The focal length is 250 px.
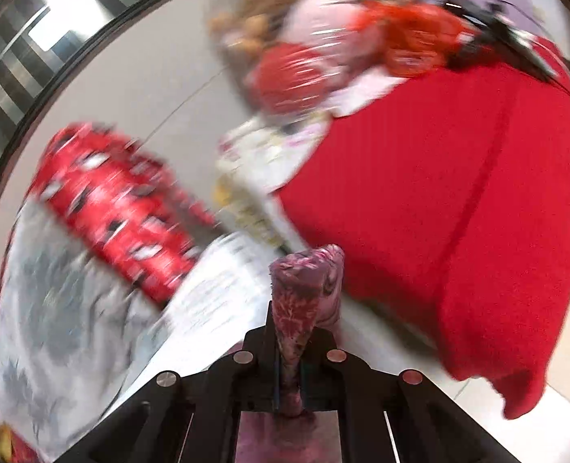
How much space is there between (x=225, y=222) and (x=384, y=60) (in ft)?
1.775

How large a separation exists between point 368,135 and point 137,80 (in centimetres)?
56.6

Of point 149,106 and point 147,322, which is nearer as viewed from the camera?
point 147,322

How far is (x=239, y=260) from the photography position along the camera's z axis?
304 mm

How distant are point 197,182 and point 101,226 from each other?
365 millimetres

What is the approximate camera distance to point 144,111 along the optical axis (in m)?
0.504

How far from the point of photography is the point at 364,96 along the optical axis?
34.4 centimetres

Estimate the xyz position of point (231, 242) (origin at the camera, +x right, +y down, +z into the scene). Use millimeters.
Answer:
(-73, 15, 335)

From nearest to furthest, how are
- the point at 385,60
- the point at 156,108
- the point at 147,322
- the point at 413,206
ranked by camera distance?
the point at 413,206
the point at 147,322
the point at 385,60
the point at 156,108

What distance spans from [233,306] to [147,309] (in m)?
0.138

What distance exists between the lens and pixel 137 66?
444 millimetres

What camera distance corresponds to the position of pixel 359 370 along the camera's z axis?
0.070 meters

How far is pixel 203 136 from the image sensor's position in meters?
0.607

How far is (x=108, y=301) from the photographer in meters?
0.264

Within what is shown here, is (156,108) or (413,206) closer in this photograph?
(413,206)

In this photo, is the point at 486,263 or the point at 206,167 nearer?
the point at 486,263

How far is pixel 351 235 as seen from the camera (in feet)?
0.827

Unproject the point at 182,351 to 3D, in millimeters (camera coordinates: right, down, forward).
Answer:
(-122, 141, 253)

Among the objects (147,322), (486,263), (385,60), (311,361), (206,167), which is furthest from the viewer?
(206,167)

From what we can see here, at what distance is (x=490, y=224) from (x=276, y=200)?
0.277m

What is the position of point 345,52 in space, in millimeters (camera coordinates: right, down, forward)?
(96, -288, 317)

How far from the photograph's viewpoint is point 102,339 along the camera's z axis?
0.830 feet

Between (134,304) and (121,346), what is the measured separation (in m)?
0.069
